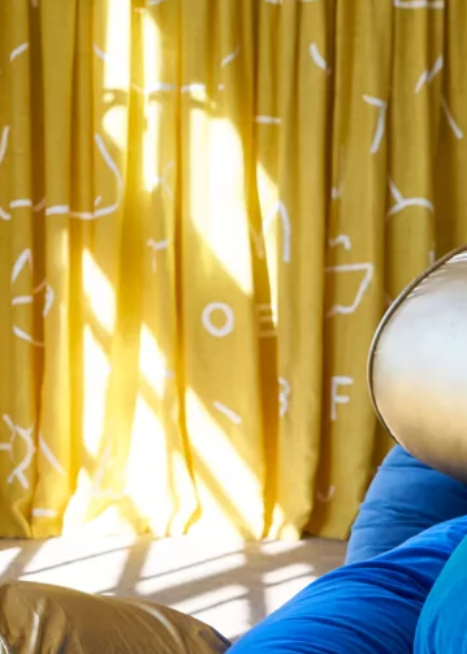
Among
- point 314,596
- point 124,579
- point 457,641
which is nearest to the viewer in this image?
point 457,641

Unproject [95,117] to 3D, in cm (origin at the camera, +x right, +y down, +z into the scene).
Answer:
(-39, -59, 339)

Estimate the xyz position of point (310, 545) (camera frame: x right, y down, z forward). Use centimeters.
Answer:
(22, 61, 341)

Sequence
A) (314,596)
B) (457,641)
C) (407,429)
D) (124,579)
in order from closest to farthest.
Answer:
(457,641) < (314,596) < (407,429) < (124,579)

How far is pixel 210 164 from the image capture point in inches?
133

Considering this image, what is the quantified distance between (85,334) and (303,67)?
0.97 m

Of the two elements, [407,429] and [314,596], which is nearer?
[314,596]

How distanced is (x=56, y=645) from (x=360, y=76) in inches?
106

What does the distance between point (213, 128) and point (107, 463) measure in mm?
996

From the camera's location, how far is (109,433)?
3468mm

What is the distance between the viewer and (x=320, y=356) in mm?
3380

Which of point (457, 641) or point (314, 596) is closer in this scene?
point (457, 641)

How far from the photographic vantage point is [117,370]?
345cm

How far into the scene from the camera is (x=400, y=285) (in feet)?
11.3

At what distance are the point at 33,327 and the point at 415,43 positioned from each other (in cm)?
133

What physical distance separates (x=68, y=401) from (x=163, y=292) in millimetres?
410

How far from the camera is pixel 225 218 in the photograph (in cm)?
339

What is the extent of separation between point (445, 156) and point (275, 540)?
3.91 feet

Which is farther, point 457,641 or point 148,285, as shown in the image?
point 148,285

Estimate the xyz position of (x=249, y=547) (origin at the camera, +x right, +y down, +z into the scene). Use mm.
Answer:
(44, 613, 3385)

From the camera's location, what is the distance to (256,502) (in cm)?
345

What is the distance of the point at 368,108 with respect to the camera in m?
3.35

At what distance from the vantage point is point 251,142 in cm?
340
